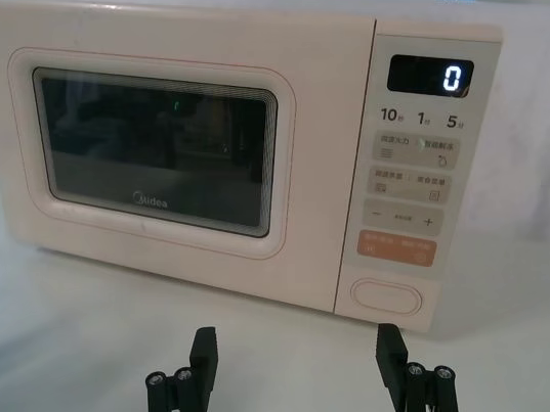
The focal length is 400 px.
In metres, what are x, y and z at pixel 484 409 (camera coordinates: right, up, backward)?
(0.150, -0.146, -0.282)

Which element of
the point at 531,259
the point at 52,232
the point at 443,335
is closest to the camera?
the point at 443,335

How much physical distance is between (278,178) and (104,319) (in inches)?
7.62

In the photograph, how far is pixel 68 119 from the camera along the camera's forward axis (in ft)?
1.195

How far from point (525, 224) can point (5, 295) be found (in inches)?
27.15

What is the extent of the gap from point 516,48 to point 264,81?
0.438 m

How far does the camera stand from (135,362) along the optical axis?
30.5cm

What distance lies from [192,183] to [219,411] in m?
0.184

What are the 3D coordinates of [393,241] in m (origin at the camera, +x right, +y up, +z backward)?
(0.093, -0.028, -0.314)

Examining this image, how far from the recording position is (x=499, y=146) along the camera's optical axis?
592 mm

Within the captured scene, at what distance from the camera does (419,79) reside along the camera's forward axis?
0.883 ft

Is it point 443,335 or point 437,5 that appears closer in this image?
point 443,335

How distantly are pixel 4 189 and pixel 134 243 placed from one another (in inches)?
5.94

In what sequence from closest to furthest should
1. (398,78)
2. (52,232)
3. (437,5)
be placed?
(398,78)
(52,232)
(437,5)

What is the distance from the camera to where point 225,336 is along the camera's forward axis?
1.107ft

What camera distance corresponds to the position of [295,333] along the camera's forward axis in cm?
34.5

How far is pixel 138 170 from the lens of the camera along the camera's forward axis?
0.366 metres

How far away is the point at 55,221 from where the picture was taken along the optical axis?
40.9cm

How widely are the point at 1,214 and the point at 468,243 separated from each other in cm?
62.8

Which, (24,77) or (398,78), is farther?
(24,77)

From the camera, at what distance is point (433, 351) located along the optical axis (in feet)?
1.101

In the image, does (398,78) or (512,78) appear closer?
(398,78)

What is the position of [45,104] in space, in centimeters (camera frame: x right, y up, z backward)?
(-20.7, 9.2, -36.5)
